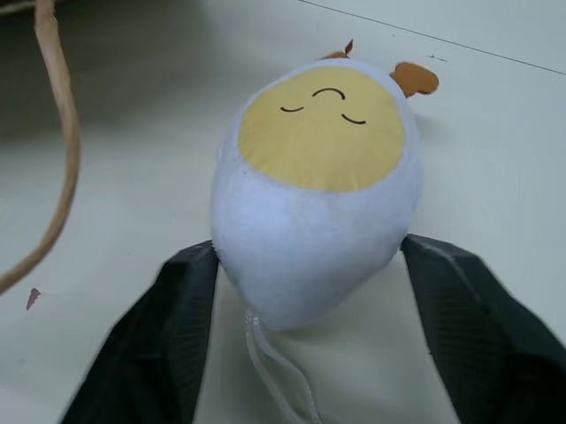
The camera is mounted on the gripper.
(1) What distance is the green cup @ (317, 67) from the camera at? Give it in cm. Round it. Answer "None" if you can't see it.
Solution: None
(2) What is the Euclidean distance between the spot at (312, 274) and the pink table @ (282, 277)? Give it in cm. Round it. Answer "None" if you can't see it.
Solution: None
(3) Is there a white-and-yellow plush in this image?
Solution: yes
